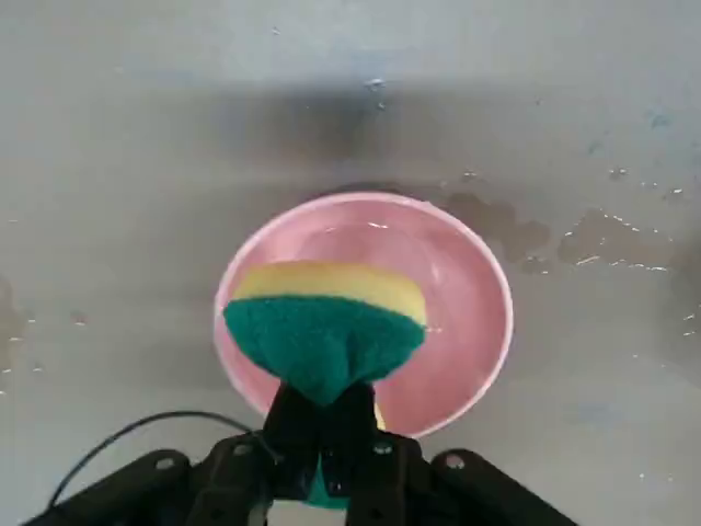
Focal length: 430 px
Question: How far away from the viewer does the pink bowl seen at x=459, y=296 sit? (in metres)
Answer: 0.219 meters

Question: Calculate the distance from the sponge seen at x=324, y=317 to the pink bowl seen at x=459, y=296. (in metres)
Answer: 0.105 meters

Question: i need the depth for the sponge seen at x=324, y=317
(in metres)
Answer: 0.136 meters

Question: Out of the surface at x=75, y=94 and the surface at x=157, y=292, which one is the farther away?
Answer: The surface at x=157, y=292

Question: Estimate how far from the lens the surface at x=181, y=175 is. (in metres)
Answer: 0.215 meters

Question: Give an estimate of the distance between the surface at x=481, y=147 and the surface at x=157, y=292. (in metres)
Answer: 0.194 meters

Question: Depth reading at the surface at x=481, y=147? (in metres)
Answer: 0.212 meters

Question: Between the surface at x=405, y=243 and the surface at x=233, y=284, which is further from where the shot was taken?
Answer: The surface at x=405, y=243

